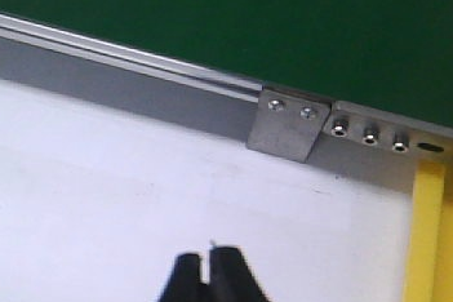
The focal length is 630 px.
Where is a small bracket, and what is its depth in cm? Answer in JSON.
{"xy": [291, 119], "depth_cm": 31.0}
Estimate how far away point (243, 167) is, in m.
0.352
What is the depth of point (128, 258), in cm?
32.8
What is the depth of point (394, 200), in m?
0.347
